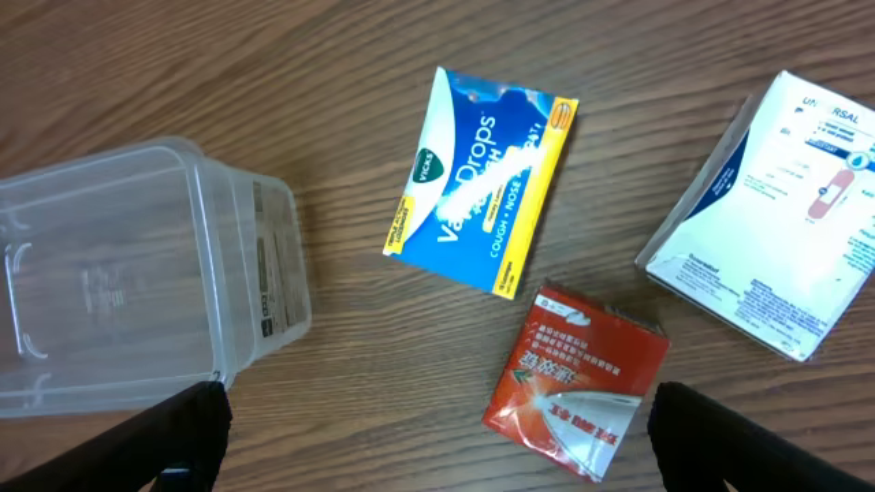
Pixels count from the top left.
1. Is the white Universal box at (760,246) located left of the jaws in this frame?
No
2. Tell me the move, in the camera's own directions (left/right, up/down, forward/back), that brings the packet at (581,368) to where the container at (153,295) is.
Left: 30.0 centimeters / up: 2.5 centimeters / forward: 11.5 centimeters
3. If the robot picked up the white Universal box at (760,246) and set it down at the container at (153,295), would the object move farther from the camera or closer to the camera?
Farther
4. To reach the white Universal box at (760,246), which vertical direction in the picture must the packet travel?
Up
